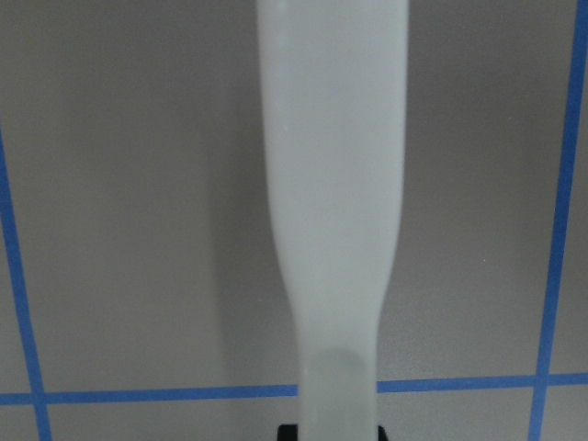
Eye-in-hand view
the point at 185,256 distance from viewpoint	31.0 cm
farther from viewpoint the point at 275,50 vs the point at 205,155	The point at 205,155
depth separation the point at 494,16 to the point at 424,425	7.1 cm
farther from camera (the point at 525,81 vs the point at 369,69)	The point at 525,81
